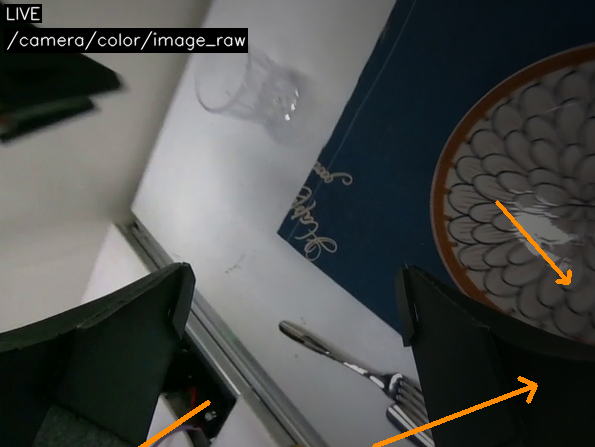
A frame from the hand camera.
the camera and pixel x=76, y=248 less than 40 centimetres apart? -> no
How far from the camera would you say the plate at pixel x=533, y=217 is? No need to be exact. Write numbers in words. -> twenty-eight centimetres
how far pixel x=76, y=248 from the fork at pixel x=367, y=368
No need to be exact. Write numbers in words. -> fifty-four centimetres
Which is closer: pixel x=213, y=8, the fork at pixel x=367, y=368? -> the fork at pixel x=367, y=368
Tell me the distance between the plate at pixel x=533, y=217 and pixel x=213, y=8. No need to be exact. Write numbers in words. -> fifty-two centimetres
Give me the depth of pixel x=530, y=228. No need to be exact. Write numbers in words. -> twenty-nine centimetres
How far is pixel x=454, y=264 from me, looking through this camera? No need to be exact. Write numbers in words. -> twenty-nine centimetres
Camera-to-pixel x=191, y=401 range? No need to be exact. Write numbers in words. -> fifty-one centimetres
